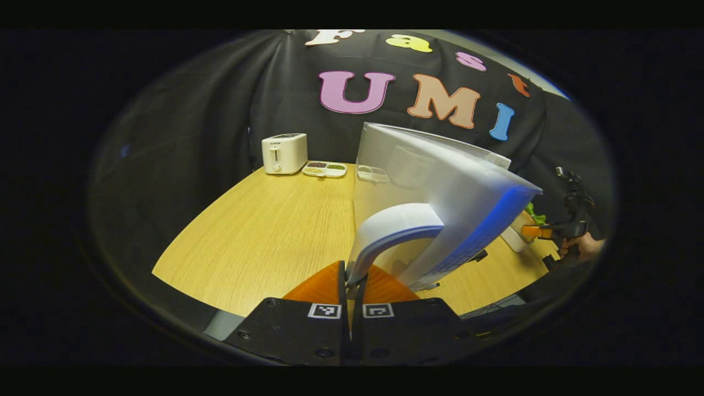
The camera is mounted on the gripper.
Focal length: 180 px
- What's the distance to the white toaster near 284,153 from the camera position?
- 54.1 cm
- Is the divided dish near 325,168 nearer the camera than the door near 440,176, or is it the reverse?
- the door
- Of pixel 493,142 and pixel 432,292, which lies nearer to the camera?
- pixel 432,292
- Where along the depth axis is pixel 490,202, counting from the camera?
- 6.1 cm
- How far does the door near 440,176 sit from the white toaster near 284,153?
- 55.3 cm
